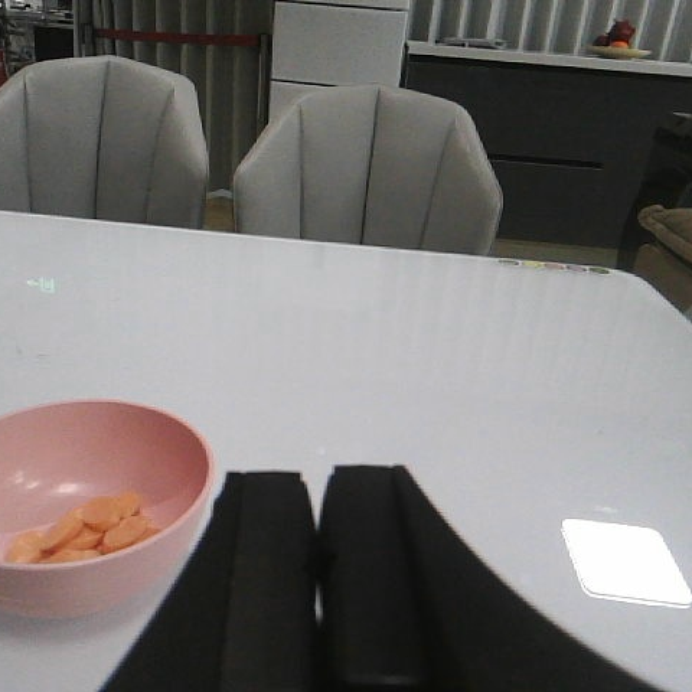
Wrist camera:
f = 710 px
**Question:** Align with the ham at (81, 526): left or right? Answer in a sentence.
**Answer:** Relative to the end effector, the ham at (81, 526) falls on the left.

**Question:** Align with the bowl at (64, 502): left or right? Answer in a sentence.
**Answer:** Relative to the end effector, the bowl at (64, 502) falls on the left.

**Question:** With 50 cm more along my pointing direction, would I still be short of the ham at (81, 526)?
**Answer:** no

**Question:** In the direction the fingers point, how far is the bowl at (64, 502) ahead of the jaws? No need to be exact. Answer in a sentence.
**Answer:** The axial distance from the jaws to the bowl at (64, 502) is 0.22 m.

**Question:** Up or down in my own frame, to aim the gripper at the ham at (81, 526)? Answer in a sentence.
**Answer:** For pointing at the ham at (81, 526), the required vertical shift in the gripper frame is down.

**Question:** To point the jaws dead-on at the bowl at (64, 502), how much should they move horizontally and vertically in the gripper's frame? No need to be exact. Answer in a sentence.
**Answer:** Aligning the claw with the bowl at (64, 502) in the gripper frame takes 0.13 m to the left and 0.15 m down.

